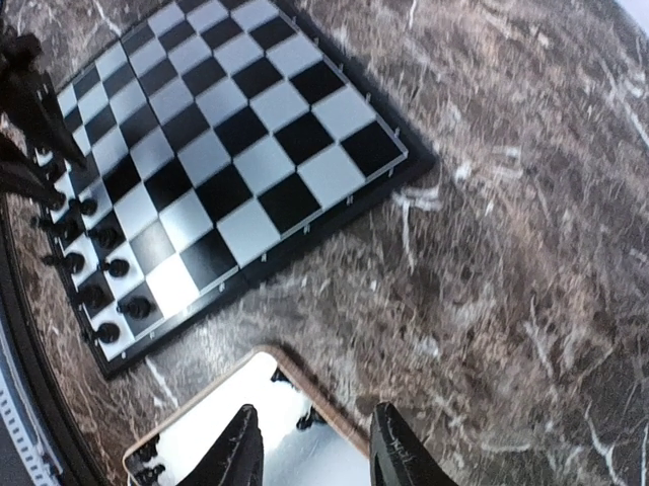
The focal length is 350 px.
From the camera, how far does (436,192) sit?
0.222 metres

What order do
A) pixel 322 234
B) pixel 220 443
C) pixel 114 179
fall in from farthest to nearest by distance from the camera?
1. pixel 114 179
2. pixel 322 234
3. pixel 220 443

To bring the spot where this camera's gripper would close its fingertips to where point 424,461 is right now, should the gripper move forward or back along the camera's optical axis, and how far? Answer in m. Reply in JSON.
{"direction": "back", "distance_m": 0.031}

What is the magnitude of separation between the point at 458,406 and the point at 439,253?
105mm

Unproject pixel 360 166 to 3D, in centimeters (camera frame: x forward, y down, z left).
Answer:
(21.3, -4.9, -2.8)

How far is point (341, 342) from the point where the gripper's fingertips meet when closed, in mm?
125

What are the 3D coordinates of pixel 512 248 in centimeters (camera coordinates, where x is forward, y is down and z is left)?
(21.1, 0.3, -13.4)

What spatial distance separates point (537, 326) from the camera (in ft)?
0.661

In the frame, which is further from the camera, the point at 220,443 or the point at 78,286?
the point at 78,286

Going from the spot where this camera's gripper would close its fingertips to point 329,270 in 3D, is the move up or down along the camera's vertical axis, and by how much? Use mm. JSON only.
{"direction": "up", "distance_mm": 35}

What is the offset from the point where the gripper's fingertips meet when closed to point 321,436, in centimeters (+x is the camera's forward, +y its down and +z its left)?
(11.6, 7.8, -0.4)

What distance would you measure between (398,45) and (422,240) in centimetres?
15.7

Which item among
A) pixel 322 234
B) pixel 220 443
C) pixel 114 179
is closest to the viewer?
pixel 220 443

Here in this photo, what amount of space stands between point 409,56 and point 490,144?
0.304 feet

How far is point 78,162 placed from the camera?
0.641 ft

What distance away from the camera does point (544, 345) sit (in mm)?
199

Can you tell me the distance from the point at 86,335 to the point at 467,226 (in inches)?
11.25

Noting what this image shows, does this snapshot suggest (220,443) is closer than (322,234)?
Yes

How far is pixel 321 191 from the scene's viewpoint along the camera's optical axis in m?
0.214

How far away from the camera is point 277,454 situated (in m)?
0.211

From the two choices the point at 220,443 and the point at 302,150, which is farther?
the point at 302,150

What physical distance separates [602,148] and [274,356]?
11.86 inches

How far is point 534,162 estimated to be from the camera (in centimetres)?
21.6

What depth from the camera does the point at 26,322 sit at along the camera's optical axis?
250mm

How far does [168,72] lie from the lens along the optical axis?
242 mm

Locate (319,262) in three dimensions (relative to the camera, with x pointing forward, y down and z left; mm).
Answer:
(225, 12, -3)

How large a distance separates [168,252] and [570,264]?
283 mm
